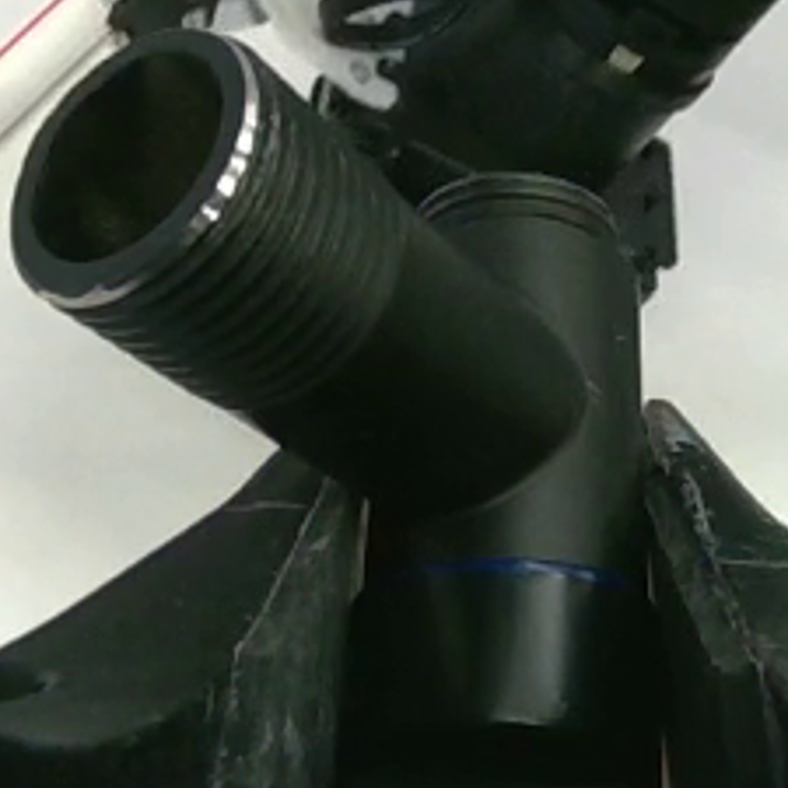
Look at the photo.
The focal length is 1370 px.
What gripper opening do I need for the short stubby black cylinder at (190, 218) (mm)?
Answer: approximately 18 millimeters
